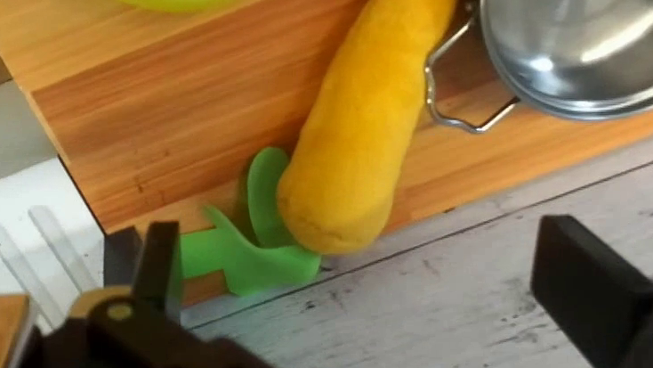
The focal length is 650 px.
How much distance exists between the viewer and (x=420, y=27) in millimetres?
205

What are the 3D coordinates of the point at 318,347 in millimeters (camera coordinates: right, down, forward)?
(-3, 57, 229)

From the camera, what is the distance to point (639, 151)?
26.3cm

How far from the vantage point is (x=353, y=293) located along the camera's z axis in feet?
0.798

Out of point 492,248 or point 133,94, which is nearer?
point 133,94

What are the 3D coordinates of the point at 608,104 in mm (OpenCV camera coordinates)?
(90, -26, 224)

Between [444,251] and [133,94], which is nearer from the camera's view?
[133,94]

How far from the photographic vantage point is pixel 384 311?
23.3 centimetres

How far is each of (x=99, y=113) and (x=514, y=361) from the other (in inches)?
6.09

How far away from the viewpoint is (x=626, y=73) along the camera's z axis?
0.226 m

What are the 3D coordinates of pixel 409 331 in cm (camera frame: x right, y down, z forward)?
(2.7, 4.9, 22.4)

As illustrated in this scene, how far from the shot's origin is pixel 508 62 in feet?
0.702

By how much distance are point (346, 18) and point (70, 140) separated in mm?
103

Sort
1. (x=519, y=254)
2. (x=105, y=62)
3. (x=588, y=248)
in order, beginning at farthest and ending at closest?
(x=519, y=254) > (x=105, y=62) > (x=588, y=248)

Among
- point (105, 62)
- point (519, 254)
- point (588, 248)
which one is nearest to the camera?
point (588, 248)

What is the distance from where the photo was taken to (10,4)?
18.9cm

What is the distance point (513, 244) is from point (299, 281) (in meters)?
0.078

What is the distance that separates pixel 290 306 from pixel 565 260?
0.385 feet

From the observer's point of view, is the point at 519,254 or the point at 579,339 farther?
the point at 519,254

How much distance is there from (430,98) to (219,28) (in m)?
0.072

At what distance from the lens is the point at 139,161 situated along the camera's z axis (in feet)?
0.747

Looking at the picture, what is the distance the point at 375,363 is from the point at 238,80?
0.342ft

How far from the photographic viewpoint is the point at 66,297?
251 millimetres
